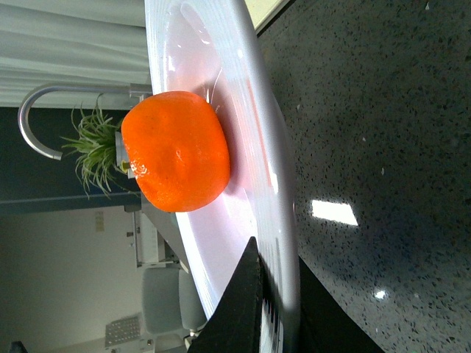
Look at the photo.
### Is the orange at (174,140) too wide to go between the gripper's fingers at their full opening of 0.1 m? (Y/N)
N

### quick one: in the image, would the orange at (174,140) go down or up to get to the plate at (184,54)?
up

